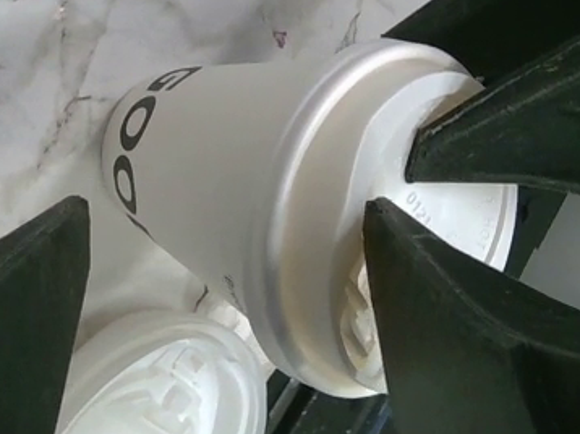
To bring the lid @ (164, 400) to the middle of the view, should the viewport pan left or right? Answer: left
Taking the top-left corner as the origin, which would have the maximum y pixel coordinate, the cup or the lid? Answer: the lid
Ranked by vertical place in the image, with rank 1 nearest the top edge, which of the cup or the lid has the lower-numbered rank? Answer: the cup
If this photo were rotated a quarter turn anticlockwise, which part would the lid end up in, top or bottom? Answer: bottom
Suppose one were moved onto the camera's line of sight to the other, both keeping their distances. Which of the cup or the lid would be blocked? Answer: the lid
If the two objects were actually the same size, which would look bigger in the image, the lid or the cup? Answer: the cup
